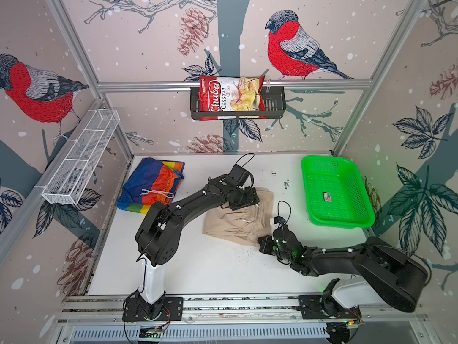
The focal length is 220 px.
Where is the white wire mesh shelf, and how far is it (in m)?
(97, 127), 0.922 m
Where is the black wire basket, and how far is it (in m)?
(275, 107), 0.972 m
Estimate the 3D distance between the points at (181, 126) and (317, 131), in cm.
74.5
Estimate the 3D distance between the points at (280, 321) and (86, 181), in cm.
80.2
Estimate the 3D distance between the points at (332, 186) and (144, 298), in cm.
95.5
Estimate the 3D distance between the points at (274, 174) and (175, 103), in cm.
62.0
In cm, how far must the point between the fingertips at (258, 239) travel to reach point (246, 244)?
5.7
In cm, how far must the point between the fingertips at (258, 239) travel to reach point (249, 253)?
7.3
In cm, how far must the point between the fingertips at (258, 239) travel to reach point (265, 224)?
7.4
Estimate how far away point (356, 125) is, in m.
1.112
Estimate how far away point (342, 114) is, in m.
1.104
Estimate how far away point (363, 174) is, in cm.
105.6
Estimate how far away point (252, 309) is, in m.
0.755
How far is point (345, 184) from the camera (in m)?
1.090
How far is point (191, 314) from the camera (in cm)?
73.7
